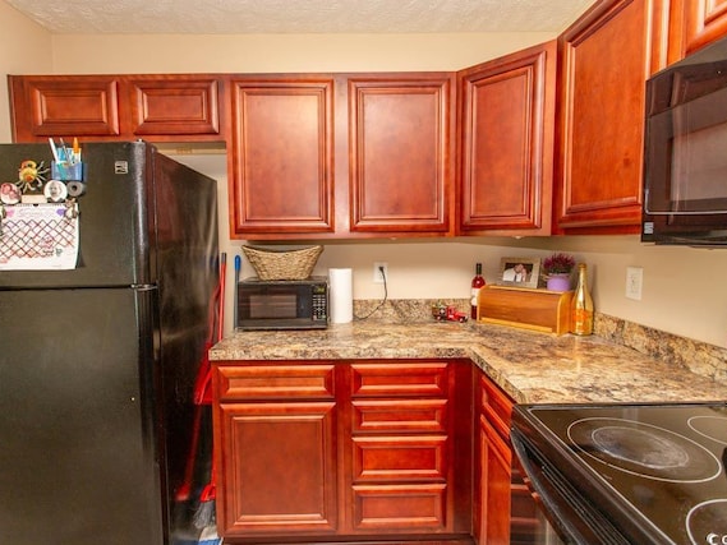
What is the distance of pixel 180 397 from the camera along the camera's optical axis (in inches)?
62.7

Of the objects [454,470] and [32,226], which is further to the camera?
[454,470]

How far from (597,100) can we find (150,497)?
2042 mm

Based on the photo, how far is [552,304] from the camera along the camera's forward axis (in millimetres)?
1835

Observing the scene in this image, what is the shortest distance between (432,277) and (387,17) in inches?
52.4

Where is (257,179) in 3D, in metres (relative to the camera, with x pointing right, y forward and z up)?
(-0.48, 1.80, 0.42)

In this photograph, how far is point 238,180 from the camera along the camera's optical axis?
1.78 metres

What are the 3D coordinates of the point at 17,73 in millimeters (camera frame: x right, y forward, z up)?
(-1593, 1771, 916)

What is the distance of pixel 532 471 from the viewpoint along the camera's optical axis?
943 mm

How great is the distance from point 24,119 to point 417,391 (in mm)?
2110

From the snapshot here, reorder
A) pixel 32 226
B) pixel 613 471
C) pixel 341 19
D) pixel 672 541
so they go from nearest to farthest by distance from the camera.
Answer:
1. pixel 672 541
2. pixel 613 471
3. pixel 32 226
4. pixel 341 19

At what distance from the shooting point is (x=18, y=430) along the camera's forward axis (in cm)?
134

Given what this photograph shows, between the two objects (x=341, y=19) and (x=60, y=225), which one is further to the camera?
(x=341, y=19)

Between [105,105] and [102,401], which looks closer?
[102,401]

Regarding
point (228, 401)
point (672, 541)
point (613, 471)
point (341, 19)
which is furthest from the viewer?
point (341, 19)

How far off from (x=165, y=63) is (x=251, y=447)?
1.95 meters

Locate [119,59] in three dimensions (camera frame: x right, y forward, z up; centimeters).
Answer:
(-127, 203, 111)

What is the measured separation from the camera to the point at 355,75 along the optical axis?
1782 millimetres

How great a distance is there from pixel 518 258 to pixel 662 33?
46.8 inches

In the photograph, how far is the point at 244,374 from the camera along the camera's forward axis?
5.30 feet

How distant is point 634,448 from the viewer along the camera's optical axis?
88 cm

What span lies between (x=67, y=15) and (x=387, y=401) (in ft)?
7.55

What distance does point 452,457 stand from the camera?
167cm
